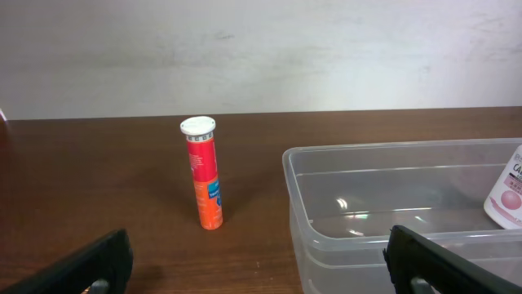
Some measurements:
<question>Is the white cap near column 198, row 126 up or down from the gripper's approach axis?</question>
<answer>In the gripper frame, pointing straight at the white cap near column 198, row 126 requires the gripper to move down.</answer>
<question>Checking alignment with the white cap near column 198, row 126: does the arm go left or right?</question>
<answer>Left, as far as I can tell.</answer>
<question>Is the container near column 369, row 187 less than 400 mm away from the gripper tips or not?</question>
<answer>yep</answer>
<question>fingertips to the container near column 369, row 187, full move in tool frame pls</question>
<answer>Move the gripper 132 mm right, 114 mm down and 199 mm forward.</answer>
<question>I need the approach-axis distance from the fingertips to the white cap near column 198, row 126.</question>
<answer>Close to 174 mm.</answer>
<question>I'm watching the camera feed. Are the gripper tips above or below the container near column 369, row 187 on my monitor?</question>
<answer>The gripper tips appear below the container near column 369, row 187 in the image.</answer>
